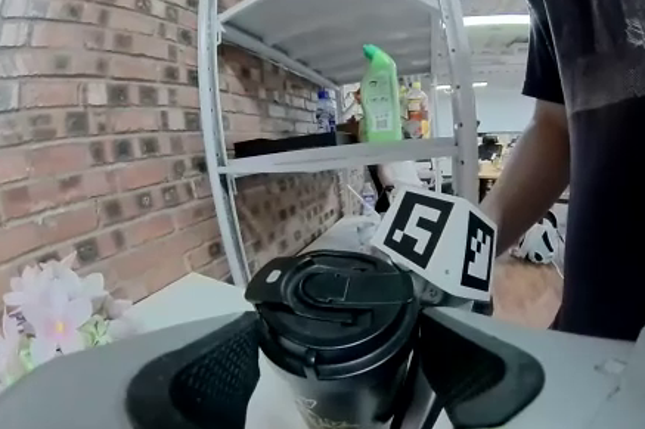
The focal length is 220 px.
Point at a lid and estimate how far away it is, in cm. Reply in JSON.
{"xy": [335, 292], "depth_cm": 10.9}
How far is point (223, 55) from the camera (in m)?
0.568
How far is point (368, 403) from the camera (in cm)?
10.1
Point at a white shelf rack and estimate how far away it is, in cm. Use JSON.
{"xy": [335, 52], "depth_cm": 79.1}
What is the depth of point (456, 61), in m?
0.282
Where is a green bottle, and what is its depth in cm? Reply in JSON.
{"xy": [378, 96], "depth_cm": 45.2}
